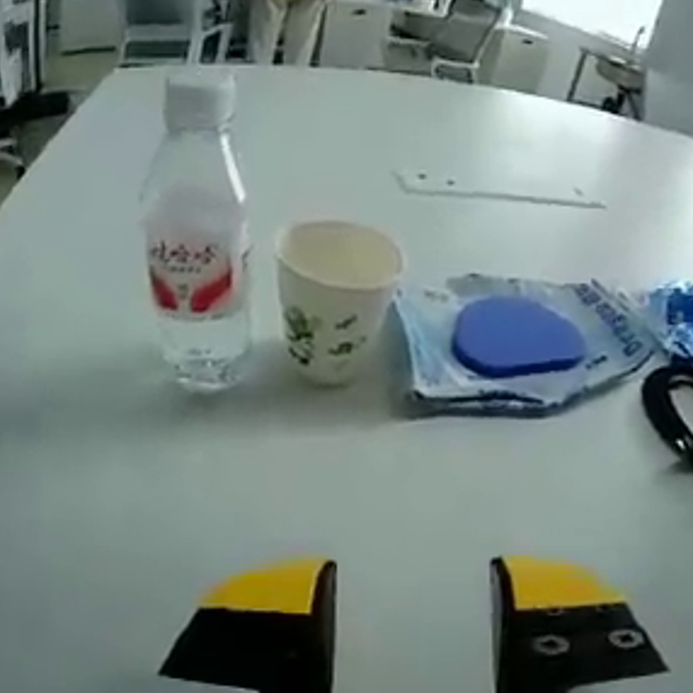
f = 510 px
**Would shoving the blue tissue pack leftward bring it closer to the middle of the picture?**
Yes

**If the true camera distance of the paper cup were mistakenly recorded as the distance of the blue tissue pack, would the recorded value for the blue tissue pack be too high or too low?**
Too low

**Suppose the picture is reflected across a vertical line. Would the paper cup then sit to the right or left of the blue tissue pack?**
Right

**Assuming they are the same real size, which would fill more of this camera's frame, the blue tissue pack or the paper cup?**
The paper cup

